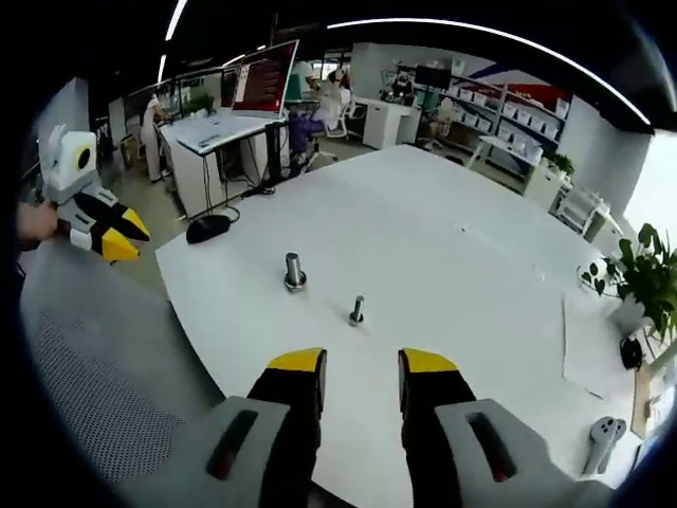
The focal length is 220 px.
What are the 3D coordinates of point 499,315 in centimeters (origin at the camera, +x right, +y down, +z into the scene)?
(27.6, 12.3, 33.0)

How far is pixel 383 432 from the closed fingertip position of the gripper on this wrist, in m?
0.181

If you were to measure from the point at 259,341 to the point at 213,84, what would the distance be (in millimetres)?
5661

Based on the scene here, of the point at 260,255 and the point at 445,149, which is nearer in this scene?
the point at 260,255

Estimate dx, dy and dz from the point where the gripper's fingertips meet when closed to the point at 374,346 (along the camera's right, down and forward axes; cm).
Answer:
(2.3, 8.1, 16.2)

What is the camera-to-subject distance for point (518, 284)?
39.1 centimetres

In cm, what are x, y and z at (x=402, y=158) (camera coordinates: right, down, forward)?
(22.4, -39.5, 88.6)

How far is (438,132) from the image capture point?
362.4 centimetres

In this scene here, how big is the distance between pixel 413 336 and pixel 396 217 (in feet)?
1.007

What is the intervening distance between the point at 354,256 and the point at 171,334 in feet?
1.195

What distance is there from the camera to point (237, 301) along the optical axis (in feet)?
1.056

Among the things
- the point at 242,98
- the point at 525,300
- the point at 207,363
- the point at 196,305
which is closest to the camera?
the point at 207,363

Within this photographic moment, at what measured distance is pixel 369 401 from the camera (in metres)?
0.230

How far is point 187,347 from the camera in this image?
24.7 centimetres

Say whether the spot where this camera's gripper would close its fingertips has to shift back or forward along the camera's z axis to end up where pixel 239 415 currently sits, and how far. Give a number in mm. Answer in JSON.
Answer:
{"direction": "back", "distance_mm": 78}

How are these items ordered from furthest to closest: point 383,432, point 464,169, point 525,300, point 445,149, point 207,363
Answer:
point 445,149
point 464,169
point 525,300
point 207,363
point 383,432

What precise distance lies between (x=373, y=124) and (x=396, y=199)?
124.16 inches

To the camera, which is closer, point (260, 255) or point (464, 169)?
point (260, 255)

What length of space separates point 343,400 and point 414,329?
14.9 centimetres

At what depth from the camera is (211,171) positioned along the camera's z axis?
152.4cm

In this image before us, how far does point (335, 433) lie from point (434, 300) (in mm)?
262

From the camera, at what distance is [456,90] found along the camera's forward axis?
3.757 metres

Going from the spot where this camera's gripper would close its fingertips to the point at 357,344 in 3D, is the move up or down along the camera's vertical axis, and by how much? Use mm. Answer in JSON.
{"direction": "down", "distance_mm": 77}

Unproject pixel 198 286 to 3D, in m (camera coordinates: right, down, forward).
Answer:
(-0.277, 0.067, 0.331)

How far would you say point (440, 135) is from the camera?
3.832 meters

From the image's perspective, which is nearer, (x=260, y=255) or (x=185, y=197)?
(x=260, y=255)

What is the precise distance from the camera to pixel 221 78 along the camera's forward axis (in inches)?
128.13
